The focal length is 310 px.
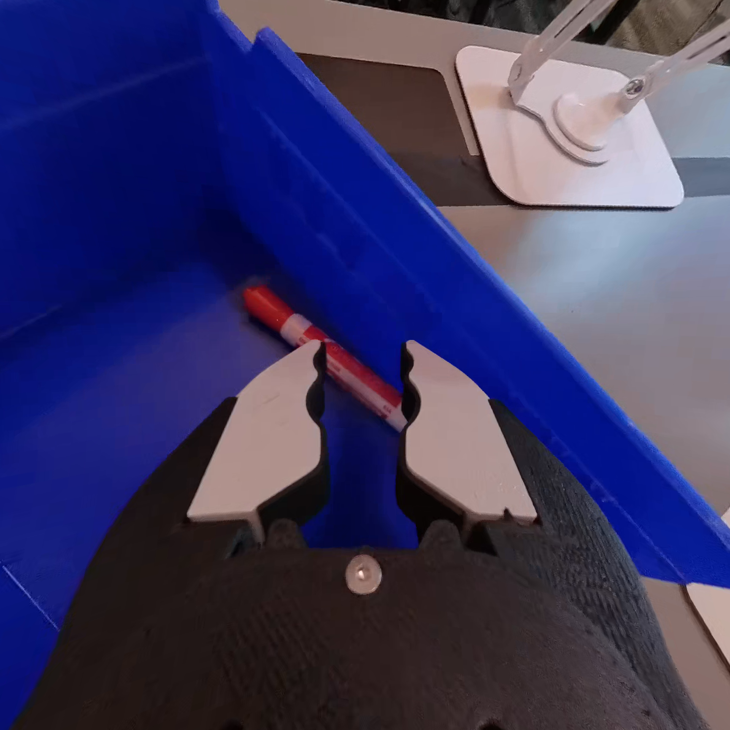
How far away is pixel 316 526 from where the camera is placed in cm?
16.3

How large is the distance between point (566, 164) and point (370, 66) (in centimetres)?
18.9

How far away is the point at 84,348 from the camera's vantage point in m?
0.156

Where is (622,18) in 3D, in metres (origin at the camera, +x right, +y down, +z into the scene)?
(1.307, -1.754, 1.552)

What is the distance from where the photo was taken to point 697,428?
9.56 inches

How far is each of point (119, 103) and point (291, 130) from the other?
6.3 centimetres

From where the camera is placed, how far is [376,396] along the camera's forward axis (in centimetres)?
16.6

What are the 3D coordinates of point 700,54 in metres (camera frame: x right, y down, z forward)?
(0.280, -0.259, 0.256)

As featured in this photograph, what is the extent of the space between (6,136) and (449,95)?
0.978 feet

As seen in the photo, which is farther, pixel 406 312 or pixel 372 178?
pixel 406 312

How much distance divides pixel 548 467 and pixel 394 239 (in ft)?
0.298

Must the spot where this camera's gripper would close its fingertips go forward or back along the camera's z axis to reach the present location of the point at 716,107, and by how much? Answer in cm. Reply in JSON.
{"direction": "forward", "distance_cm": 22.6}

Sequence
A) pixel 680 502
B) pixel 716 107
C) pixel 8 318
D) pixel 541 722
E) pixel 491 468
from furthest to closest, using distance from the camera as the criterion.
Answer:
pixel 716 107 → pixel 8 318 → pixel 680 502 → pixel 491 468 → pixel 541 722

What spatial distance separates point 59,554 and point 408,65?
402 millimetres

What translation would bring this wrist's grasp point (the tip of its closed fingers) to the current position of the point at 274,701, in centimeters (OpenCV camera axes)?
(-1.1, 5.1, -10.6)

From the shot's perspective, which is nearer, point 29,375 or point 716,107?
point 29,375

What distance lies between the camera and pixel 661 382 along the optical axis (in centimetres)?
24.6

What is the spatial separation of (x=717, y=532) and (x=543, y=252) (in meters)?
0.211

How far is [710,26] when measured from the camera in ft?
6.778

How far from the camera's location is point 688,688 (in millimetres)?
191

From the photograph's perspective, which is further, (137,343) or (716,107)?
(716,107)

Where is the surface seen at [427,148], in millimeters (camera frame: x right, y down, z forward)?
(50, -174, 246)

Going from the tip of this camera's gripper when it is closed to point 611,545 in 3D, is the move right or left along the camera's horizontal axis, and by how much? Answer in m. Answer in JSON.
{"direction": "right", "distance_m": 0.047}

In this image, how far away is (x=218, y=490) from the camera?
6.7cm

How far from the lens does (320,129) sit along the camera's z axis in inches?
4.31

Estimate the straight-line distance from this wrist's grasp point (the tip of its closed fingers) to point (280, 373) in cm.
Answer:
5.1

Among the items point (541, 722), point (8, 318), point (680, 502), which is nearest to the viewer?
point (541, 722)
